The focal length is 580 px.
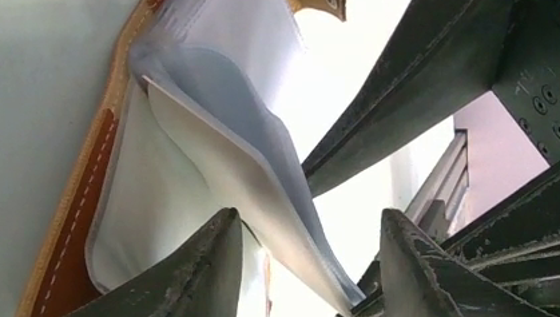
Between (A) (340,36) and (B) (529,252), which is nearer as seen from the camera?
(B) (529,252)

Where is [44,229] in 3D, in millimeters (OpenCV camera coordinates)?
(-54, 16, 135)

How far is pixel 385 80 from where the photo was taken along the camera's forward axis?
154 millimetres

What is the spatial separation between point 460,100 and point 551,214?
6.5cm

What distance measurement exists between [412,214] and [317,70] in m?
0.218

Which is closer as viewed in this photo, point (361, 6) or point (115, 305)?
point (115, 305)

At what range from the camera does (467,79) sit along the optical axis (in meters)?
0.170

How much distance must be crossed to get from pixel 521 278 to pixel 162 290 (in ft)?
0.394

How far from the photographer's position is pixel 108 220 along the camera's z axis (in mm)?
148

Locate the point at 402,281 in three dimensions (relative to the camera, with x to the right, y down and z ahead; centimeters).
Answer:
(2.3, 2.3, 10.4)

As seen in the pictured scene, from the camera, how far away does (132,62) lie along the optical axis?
15.6 centimetres

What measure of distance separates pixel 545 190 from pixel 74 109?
11.4 centimetres

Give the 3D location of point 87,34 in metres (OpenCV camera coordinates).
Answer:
(-0.048, -0.031, 0.147)

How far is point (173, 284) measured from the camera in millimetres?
95

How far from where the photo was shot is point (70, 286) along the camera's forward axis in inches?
5.48

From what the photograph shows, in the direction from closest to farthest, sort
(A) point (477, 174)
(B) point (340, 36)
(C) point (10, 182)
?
1. (C) point (10, 182)
2. (B) point (340, 36)
3. (A) point (477, 174)

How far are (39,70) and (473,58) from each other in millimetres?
114

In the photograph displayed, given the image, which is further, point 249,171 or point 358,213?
point 358,213

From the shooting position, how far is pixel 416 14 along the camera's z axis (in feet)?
0.487

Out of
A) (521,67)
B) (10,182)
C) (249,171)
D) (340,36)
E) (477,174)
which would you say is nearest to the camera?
(10,182)

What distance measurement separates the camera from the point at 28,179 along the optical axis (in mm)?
131

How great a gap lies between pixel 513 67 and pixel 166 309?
0.135 m

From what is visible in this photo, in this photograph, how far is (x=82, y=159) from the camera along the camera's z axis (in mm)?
143
